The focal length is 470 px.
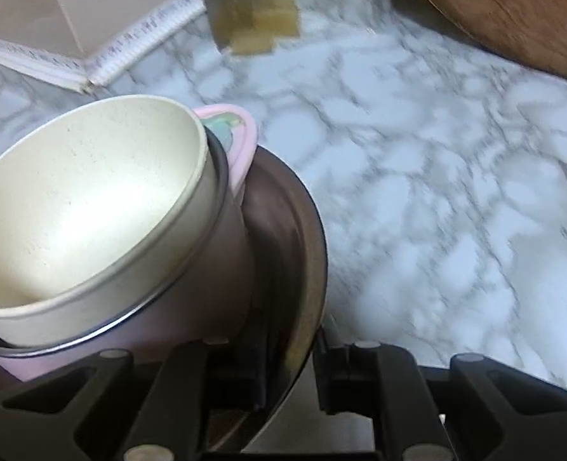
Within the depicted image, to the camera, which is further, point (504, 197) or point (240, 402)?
point (504, 197)

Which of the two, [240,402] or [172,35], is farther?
[172,35]

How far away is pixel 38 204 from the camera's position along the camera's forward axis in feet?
0.563

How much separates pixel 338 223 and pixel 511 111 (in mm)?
192

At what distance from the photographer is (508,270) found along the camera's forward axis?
285 millimetres

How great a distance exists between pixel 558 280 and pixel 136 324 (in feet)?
0.884

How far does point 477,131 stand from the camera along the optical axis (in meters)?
0.361

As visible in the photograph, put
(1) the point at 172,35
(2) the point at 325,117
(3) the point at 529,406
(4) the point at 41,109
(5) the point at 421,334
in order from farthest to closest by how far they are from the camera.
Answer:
(4) the point at 41,109 → (1) the point at 172,35 → (2) the point at 325,117 → (5) the point at 421,334 → (3) the point at 529,406

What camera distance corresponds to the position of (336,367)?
0.102m

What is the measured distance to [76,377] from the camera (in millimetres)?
82

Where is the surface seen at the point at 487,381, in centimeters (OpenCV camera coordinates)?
(3.8, 2.9, 7.9)

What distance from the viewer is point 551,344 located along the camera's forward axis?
0.250 meters

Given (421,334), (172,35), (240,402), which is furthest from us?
(172,35)

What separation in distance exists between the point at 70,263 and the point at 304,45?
14.71 inches

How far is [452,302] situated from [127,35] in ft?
1.185

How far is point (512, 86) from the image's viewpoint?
389 millimetres

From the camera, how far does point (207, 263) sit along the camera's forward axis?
0.411 ft

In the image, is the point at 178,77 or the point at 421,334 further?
the point at 178,77

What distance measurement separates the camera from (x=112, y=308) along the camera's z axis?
11.2 cm

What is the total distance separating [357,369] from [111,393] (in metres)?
0.053

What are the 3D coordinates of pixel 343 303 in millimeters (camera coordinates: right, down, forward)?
(37, 46, 291)

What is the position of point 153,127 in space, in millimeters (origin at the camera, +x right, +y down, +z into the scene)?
(-47, -37, 166)

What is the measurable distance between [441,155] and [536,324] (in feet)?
0.501
